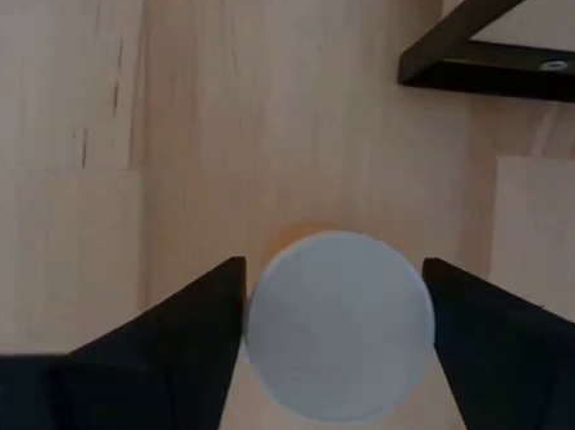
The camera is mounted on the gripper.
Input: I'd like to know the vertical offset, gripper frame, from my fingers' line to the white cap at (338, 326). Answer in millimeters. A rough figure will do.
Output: 2 down
